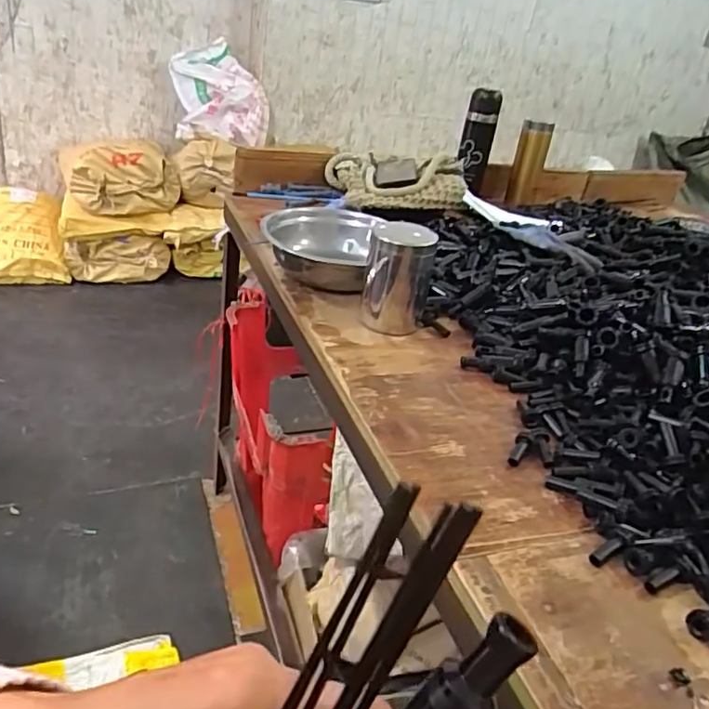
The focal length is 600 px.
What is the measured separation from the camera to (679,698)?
0.39m

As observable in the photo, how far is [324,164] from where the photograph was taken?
44.66 inches

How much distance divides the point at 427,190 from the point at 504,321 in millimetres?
384

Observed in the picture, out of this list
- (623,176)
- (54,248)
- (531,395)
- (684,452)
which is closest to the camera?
(684,452)

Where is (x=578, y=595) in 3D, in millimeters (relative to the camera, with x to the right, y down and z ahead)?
(154, 166, 442)

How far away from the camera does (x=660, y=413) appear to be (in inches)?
23.12

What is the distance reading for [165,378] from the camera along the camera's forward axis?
5.835 feet

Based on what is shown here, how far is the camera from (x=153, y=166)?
82.02 inches

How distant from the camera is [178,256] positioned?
229.0 centimetres

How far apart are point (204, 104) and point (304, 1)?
554mm

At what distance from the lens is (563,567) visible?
0.46 metres

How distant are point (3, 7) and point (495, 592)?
2.65m

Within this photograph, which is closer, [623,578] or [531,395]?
[623,578]

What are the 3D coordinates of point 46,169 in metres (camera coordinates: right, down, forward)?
(-1.264, -0.761, 2.353)

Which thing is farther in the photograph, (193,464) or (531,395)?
(193,464)

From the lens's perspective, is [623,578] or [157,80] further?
[157,80]

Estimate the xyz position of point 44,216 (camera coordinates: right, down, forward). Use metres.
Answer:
(-1.217, -0.544, 2.255)

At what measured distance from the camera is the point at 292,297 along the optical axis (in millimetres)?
775

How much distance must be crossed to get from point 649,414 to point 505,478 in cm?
16.0

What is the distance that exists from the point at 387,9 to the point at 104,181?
4.372ft

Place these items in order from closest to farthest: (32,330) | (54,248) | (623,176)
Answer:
(623,176), (32,330), (54,248)

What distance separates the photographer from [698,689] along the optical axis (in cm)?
39.4

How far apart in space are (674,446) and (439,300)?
338mm
